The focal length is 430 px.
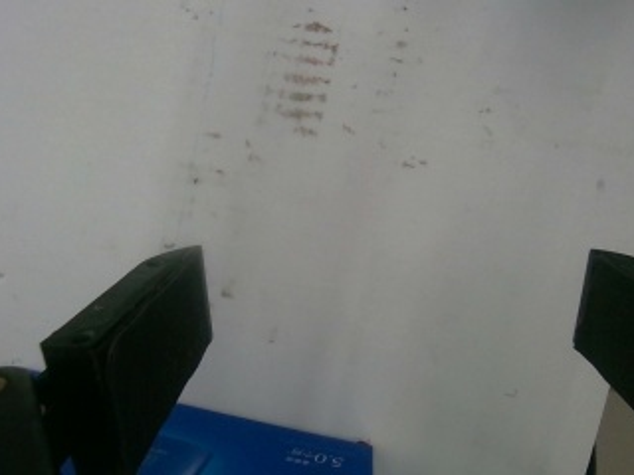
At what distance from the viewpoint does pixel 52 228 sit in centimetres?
30.1

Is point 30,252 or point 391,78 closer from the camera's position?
point 391,78

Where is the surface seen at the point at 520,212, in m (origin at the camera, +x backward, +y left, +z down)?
(-0.266, -0.130, -0.016)

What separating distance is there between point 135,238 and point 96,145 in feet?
0.219

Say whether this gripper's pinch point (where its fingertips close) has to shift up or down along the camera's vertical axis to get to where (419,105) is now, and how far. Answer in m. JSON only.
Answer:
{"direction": "up", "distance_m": 0.092}

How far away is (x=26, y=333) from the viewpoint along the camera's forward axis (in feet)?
1.007

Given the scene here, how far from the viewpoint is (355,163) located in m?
0.277

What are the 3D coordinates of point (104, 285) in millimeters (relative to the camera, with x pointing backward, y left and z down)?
(-299, 142, 33)

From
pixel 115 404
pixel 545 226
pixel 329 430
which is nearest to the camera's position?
pixel 115 404

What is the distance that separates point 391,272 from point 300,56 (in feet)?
0.495

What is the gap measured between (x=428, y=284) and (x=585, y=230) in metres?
0.106

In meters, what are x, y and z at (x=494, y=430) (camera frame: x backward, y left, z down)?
(-0.274, -0.117, 0.128)

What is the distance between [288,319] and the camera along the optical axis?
0.286m

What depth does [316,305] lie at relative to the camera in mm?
283

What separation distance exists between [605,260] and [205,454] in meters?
0.247

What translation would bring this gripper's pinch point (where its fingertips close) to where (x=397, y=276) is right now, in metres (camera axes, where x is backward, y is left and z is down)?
(-0.164, -0.034, 0.017)

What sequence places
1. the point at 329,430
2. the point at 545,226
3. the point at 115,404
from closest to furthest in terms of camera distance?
1. the point at 115,404
2. the point at 545,226
3. the point at 329,430

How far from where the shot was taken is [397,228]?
0.903ft

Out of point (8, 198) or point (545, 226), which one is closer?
point (545, 226)

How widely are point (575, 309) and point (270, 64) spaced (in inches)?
9.96

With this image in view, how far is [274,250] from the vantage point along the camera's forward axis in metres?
0.285

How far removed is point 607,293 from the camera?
3.15 inches

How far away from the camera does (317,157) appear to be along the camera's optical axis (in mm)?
279

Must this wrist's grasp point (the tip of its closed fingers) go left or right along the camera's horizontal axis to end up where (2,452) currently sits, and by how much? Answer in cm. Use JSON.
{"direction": "left", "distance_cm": 5.3}

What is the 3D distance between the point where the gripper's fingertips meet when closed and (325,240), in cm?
16.9

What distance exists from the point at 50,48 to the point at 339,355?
27.8 cm

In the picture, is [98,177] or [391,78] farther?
[98,177]
